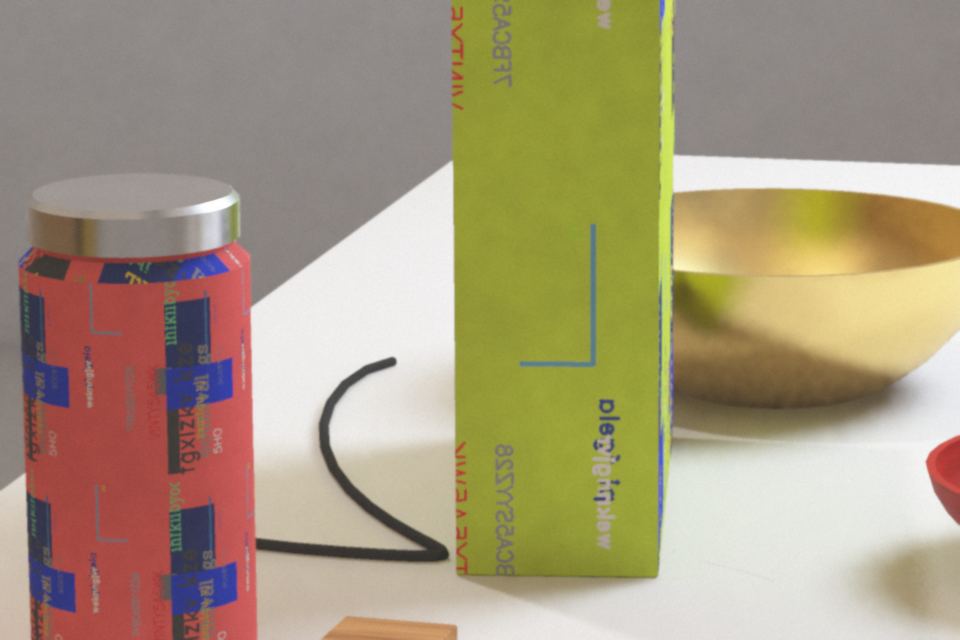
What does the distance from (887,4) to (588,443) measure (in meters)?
3.442

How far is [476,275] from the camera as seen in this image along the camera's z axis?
1256 mm

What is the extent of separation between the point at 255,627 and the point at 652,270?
175mm

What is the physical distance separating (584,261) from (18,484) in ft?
0.821

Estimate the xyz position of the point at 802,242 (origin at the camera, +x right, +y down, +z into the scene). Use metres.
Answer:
(0.128, -0.031, 1.589)

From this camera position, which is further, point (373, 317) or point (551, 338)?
point (373, 317)

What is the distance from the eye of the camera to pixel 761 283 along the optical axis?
143.2 centimetres

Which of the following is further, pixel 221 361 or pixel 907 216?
pixel 907 216

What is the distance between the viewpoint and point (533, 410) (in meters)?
1.264

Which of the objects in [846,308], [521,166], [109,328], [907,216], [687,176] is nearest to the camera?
[109,328]

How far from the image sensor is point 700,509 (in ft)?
4.443

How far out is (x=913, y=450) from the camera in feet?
4.688

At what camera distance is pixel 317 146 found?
4592 millimetres

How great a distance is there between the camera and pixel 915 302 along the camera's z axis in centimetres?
144.9

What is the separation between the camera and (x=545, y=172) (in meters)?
1.247

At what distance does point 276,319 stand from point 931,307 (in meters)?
0.310

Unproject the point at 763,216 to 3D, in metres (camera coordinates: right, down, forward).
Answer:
(0.113, -0.041, 1.592)
